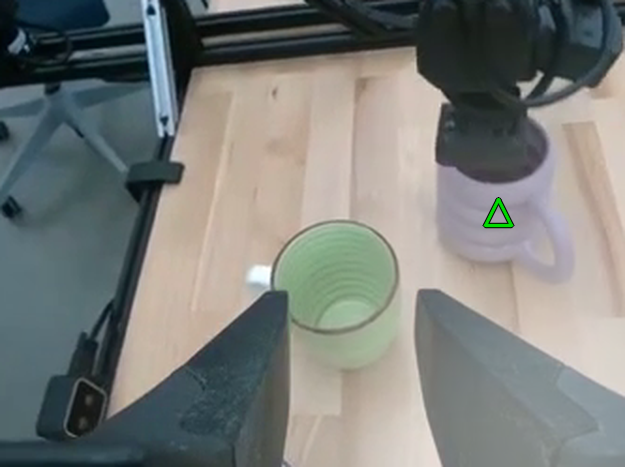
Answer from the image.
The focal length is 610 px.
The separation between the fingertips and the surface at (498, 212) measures 14.5 inches.
